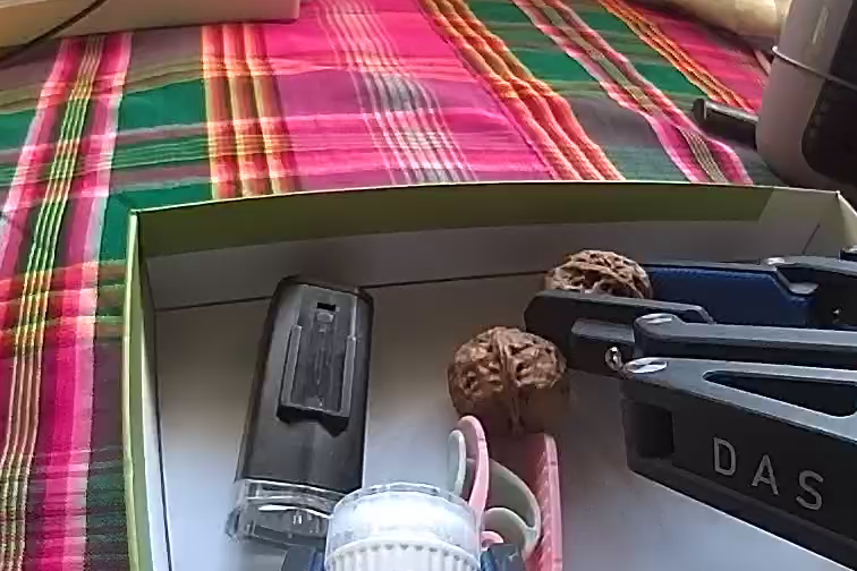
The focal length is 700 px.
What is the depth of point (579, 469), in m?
0.169
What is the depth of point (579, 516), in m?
0.160
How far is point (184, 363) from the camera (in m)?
0.174
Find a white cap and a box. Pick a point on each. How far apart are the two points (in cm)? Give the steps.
White cap: at (399, 562), depth ≈ 10.8 cm
Box: at (469, 219), depth ≈ 18.8 cm
Offset across the image ≈ 7.7 cm
Depth offset = 18.8 - 10.8 = 8.0 cm
Distance = sqrt(offset across the image^2 + depth offset^2) = sqrt(7.7^2 + 8.0^2) = 11.1 cm
